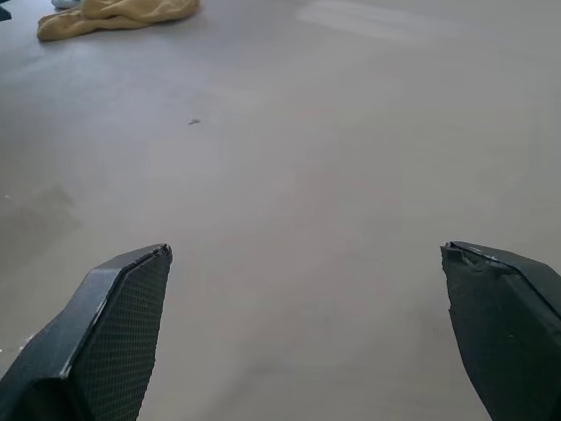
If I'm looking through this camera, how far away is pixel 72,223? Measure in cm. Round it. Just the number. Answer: 24
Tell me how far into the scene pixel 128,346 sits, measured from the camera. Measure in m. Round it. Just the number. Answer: 0.07
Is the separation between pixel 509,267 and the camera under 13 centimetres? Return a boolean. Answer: True
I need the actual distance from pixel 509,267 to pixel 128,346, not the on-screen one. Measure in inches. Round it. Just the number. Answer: 3
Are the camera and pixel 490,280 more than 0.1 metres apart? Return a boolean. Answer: False
